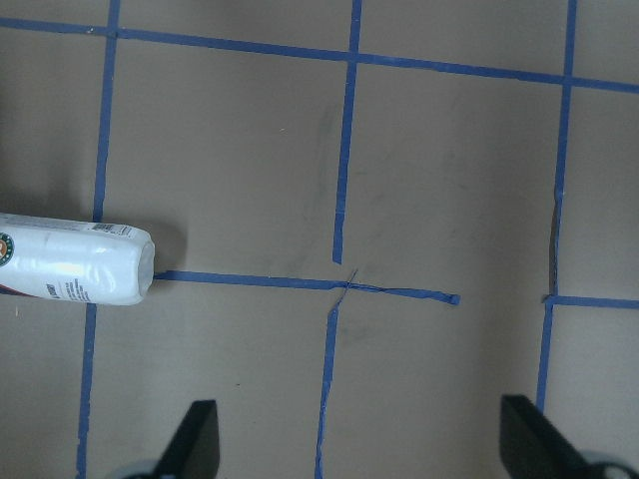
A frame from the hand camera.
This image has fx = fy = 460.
1. Is the round logo inside 150 mm of the manipulator's finger tips? (Y/N)
N
